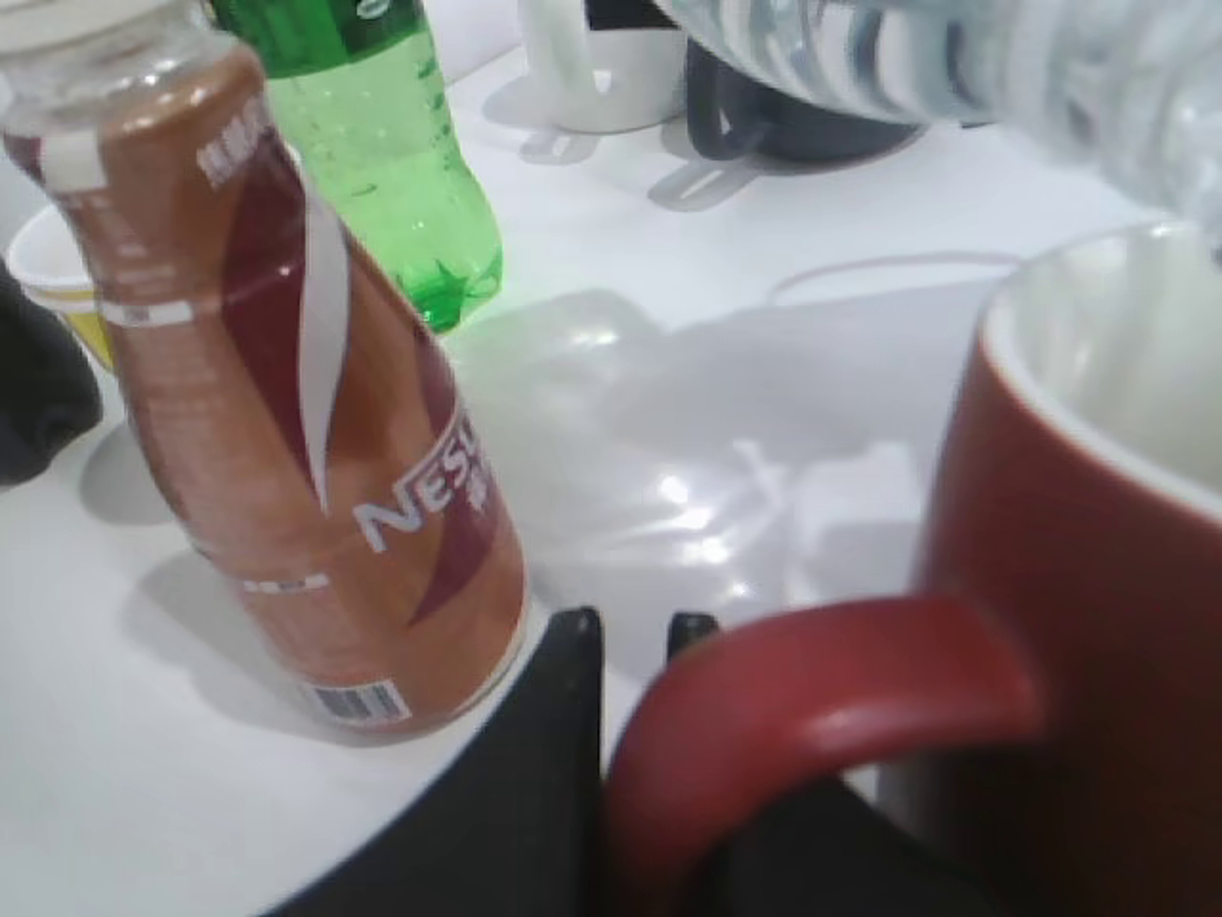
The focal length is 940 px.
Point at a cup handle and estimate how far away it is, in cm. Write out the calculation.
Location: (783, 702)
Endpoints: (606, 814), (997, 628)
Span in pixels = sqrt((997 - 606)**2 + (814 - 628)**2) = 433 px
True span ~ 3.5 cm
Distance = focal length * true span / span in pixels = 940 * 3.5 / 433 = 7.6 cm
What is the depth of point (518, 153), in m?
0.440
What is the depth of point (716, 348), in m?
0.294
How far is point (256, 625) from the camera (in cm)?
18.8
